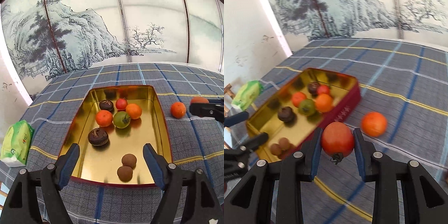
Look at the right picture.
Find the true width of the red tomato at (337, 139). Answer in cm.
3.0

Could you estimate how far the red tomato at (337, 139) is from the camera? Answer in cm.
9.9

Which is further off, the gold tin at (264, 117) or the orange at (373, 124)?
gold tin

